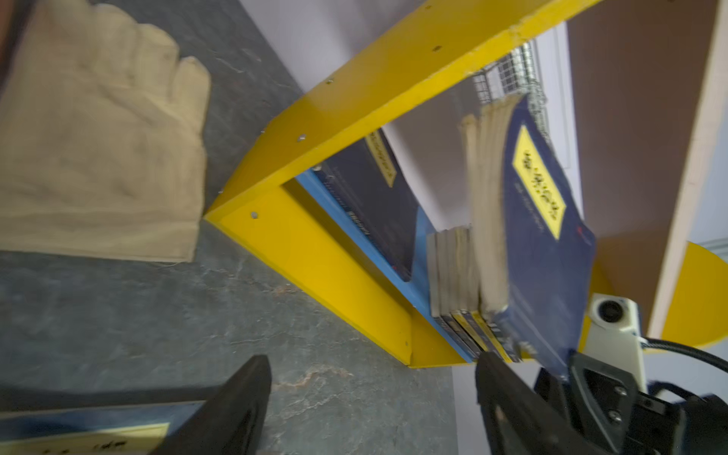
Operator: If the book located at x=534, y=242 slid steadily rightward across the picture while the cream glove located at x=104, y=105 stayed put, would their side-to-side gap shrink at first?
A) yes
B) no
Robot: B
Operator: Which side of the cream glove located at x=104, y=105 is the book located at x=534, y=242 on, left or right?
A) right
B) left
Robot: A
